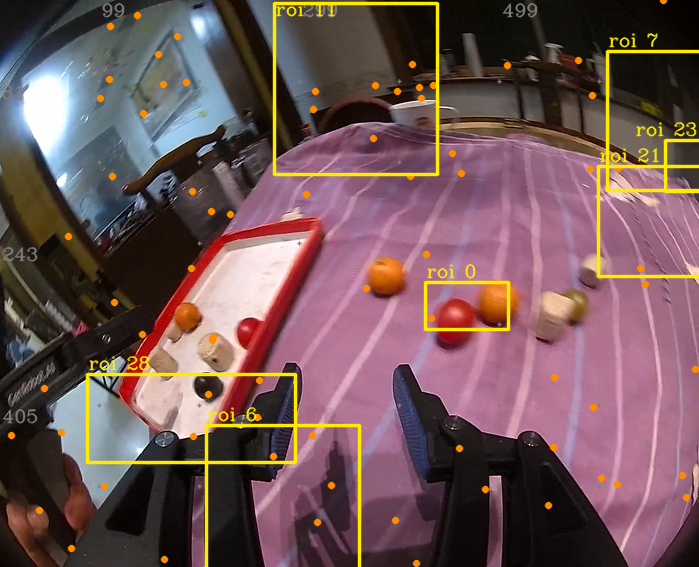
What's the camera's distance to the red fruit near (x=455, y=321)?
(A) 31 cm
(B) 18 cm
B
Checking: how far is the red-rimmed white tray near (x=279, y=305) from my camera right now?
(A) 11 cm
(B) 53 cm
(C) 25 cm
C
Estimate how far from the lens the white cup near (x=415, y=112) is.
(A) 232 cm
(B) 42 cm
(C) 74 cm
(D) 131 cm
B
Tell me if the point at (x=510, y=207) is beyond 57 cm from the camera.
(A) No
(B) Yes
A
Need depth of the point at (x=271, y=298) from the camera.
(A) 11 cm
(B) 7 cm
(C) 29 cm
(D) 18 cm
C
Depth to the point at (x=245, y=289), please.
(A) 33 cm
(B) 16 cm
A
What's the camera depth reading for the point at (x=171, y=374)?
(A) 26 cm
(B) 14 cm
A
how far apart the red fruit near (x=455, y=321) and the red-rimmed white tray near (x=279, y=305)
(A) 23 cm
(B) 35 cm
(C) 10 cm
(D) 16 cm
D
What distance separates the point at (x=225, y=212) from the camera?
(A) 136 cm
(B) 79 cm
B
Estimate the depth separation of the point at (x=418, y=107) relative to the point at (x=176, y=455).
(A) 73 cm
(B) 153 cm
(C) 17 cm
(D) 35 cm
D
